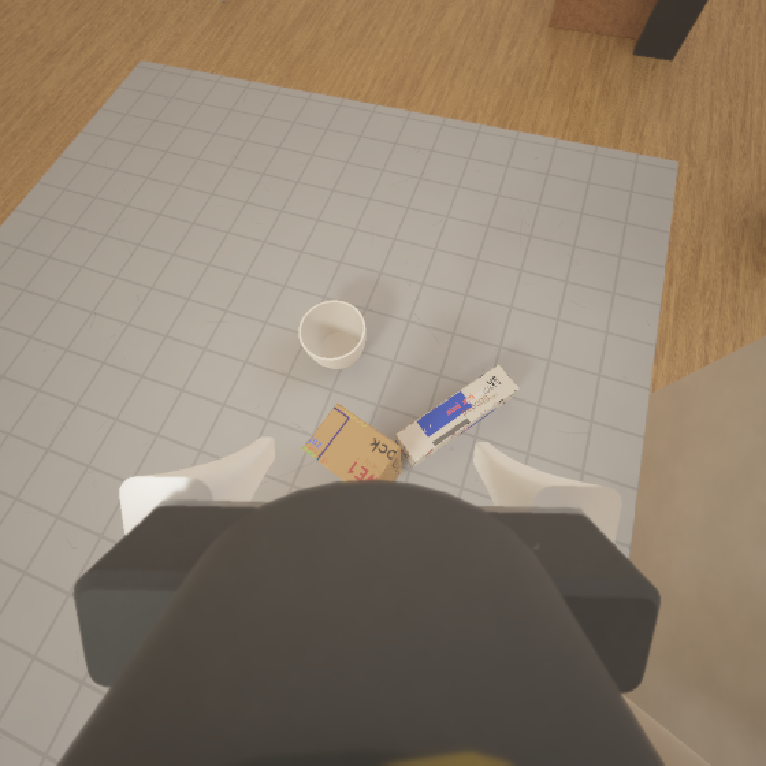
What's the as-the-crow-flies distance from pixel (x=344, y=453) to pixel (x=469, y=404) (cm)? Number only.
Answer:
13.2
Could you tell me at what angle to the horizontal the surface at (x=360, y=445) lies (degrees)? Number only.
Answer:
0
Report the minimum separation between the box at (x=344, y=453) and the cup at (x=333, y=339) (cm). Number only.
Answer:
6.2
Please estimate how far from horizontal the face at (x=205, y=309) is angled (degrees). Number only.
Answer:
0
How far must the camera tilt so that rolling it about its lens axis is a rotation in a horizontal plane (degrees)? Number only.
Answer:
20
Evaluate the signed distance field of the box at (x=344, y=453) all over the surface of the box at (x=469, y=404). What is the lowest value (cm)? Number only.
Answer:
1.0
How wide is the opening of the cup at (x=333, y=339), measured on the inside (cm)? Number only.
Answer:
5.3
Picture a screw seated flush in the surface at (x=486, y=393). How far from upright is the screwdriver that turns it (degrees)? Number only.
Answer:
0
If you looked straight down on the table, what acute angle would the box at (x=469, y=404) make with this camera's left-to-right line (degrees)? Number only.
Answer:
34
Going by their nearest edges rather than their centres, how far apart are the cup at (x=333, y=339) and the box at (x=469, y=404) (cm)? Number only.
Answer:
7.3
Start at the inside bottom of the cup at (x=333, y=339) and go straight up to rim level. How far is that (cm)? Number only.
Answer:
3.9
